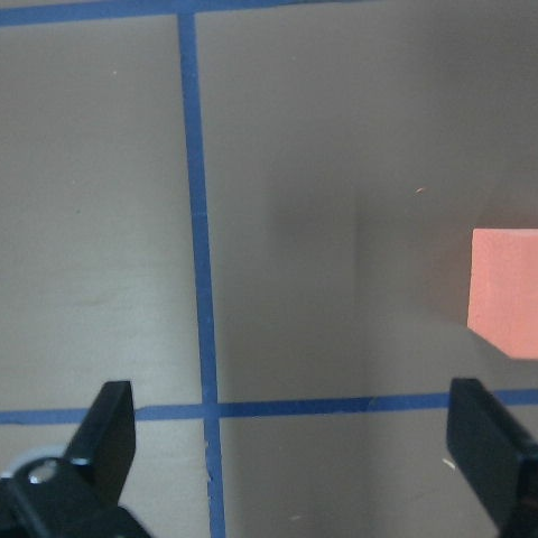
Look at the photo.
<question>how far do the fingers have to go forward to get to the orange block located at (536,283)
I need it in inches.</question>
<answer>Roughly 4.0 inches.</answer>
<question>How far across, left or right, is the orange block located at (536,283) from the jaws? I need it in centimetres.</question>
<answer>About 12.4 centimetres right, I think.</answer>
